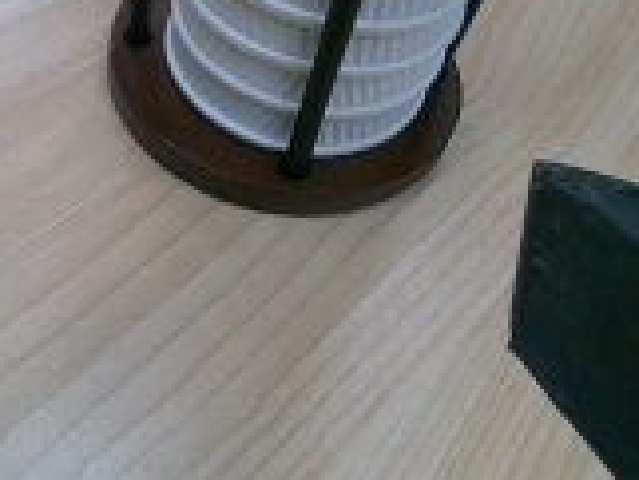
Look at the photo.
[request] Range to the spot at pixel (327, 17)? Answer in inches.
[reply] 7.6 inches from the camera.
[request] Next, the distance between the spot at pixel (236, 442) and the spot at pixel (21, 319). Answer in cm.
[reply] They're about 5.9 centimeters apart.
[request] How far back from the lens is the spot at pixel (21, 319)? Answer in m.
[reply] The spot at pixel (21, 319) sits about 0.203 meters away.
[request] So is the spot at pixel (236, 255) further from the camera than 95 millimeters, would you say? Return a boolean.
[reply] True
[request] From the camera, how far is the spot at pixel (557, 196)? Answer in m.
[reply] 0.099 meters or so.
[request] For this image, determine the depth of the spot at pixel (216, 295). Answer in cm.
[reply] 22.2 centimeters.
